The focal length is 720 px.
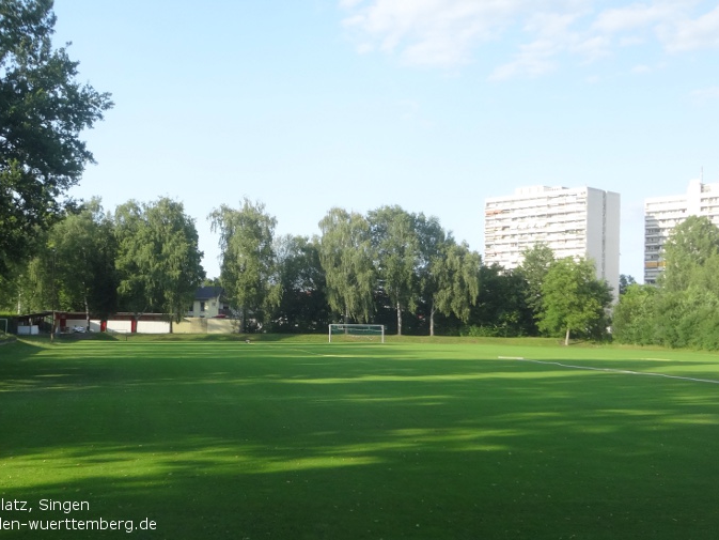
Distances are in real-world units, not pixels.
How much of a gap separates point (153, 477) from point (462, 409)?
10.4m

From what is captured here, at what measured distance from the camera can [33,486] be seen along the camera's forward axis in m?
8.86

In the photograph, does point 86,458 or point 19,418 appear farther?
point 19,418

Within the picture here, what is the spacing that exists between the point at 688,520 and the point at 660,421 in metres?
9.07

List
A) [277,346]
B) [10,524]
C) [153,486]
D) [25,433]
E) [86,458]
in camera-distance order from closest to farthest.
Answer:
[10,524] < [153,486] < [86,458] < [25,433] < [277,346]

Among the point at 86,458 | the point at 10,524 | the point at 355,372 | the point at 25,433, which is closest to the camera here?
the point at 10,524

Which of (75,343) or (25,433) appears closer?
(25,433)

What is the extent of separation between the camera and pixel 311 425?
588 inches

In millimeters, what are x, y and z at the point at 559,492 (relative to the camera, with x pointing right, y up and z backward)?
(2536, -2828, -9275)

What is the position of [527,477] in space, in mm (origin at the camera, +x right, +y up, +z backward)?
(2319, -2874, -10085)

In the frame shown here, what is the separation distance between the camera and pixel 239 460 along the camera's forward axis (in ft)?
35.6

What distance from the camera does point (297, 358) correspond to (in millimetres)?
44863

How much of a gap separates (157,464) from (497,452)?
548 centimetres

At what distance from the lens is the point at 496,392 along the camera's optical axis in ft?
76.1

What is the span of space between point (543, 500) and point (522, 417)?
27.1 feet

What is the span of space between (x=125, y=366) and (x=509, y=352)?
1394 inches

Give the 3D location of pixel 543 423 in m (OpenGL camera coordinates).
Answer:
(3.99, -3.35, -15.86)

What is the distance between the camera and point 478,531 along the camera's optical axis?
744cm

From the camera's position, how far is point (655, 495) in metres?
9.31

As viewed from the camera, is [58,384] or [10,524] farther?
[58,384]

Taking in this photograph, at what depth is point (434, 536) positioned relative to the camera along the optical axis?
7.26 m

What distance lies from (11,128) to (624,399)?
2396cm

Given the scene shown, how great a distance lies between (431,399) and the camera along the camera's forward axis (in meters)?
20.8
